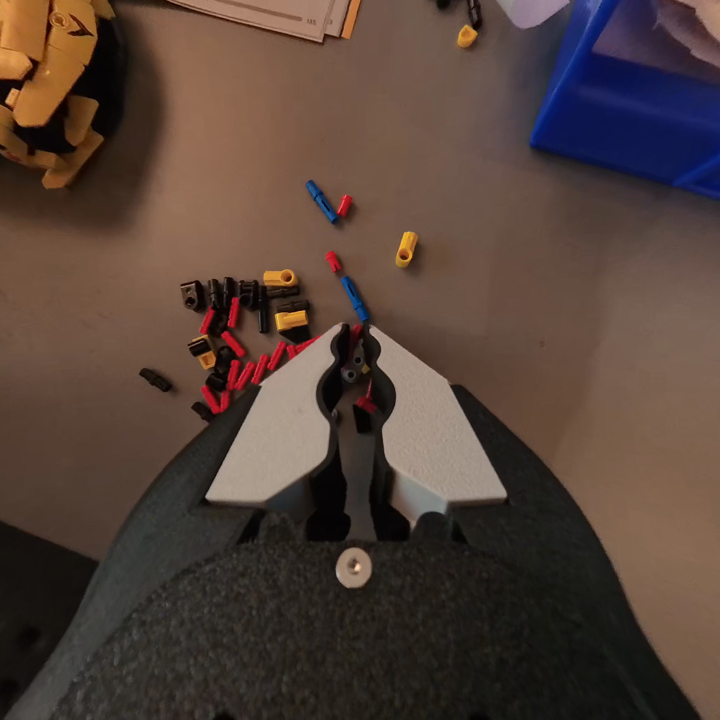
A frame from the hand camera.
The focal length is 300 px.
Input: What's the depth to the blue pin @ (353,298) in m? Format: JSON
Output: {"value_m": 0.150}
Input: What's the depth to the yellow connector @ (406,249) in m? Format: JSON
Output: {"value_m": 0.148}
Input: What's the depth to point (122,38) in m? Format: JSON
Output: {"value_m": 0.163}
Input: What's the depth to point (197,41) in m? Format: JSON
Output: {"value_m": 0.162}
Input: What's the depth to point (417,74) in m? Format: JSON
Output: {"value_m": 0.156}
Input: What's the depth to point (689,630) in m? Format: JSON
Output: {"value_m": 0.144}
